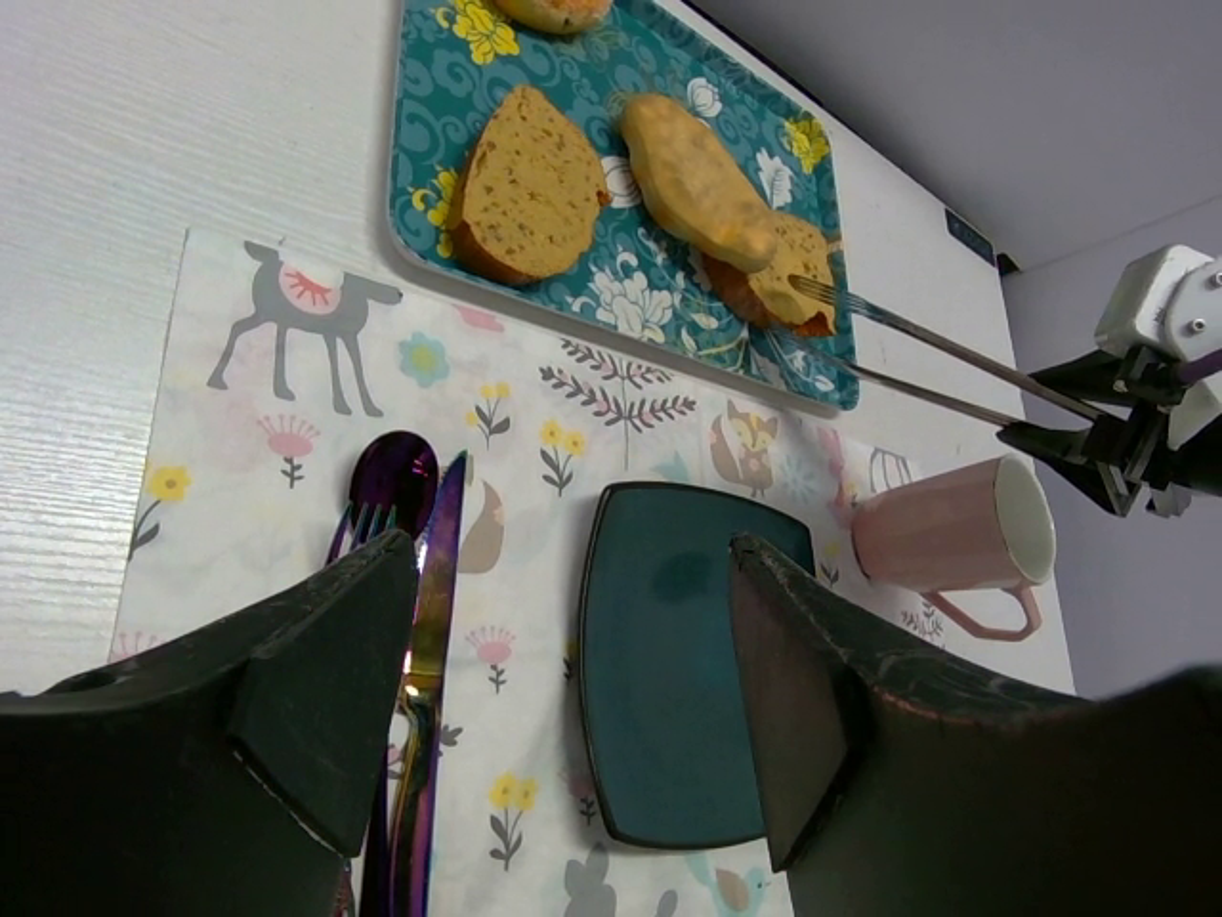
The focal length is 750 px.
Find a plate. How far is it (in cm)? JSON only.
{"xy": [669, 744], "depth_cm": 37.7}
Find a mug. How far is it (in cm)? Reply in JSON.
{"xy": [969, 526], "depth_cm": 46.4}
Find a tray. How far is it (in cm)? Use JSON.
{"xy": [638, 285], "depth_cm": 46.0}
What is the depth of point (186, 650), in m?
0.087
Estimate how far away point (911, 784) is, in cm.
6.2
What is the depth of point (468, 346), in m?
0.376
